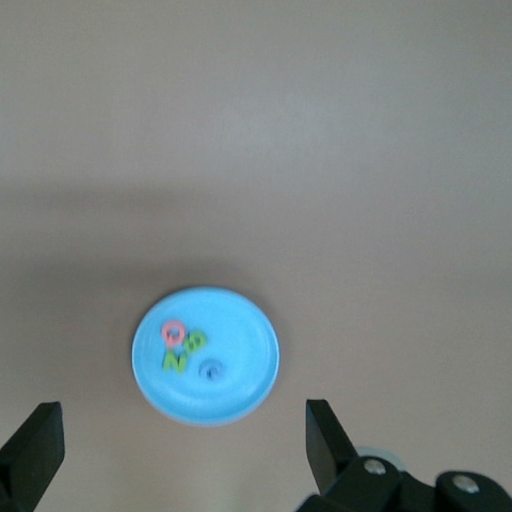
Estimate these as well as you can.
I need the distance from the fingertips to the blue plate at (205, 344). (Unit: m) 0.410
